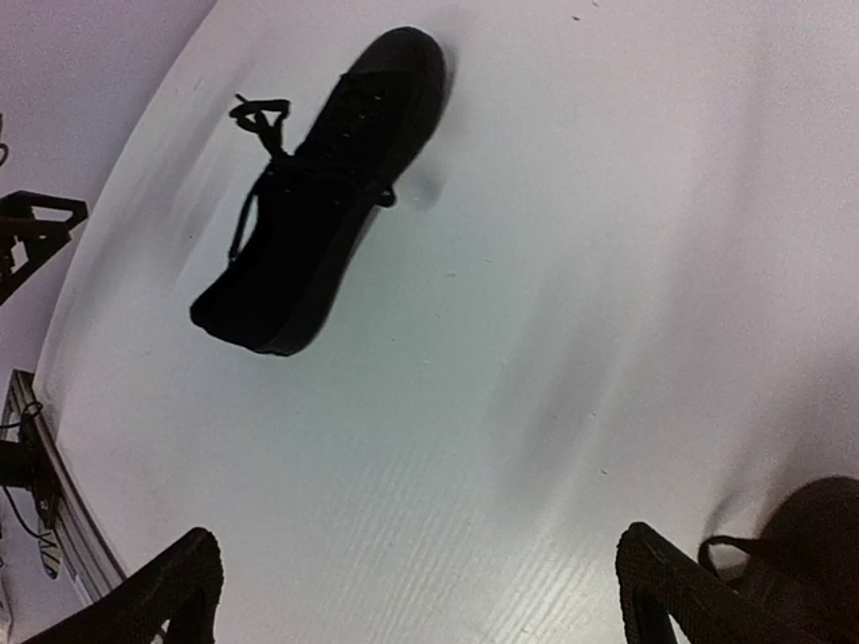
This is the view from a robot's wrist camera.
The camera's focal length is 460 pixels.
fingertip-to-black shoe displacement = left 0.06 m / up 0.04 m / forward 0.20 m
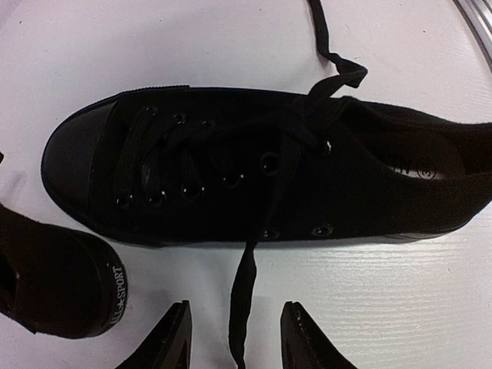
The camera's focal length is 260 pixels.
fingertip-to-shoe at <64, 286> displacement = left 0.08 m / up 0.01 m / back 0.00 m
